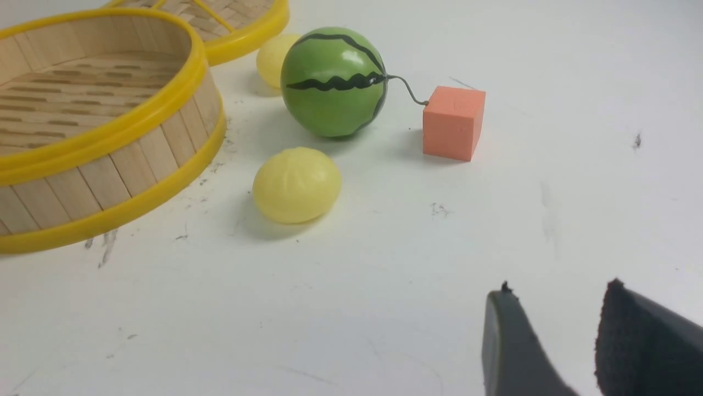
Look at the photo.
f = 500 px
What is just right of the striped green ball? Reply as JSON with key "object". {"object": "orange cube"}
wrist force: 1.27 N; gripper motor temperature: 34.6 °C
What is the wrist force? 1.27 N
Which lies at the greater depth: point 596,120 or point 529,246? Point 596,120.
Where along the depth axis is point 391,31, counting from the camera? 499 millimeters.
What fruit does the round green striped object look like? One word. Watermelon
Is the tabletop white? Yes, it's white.
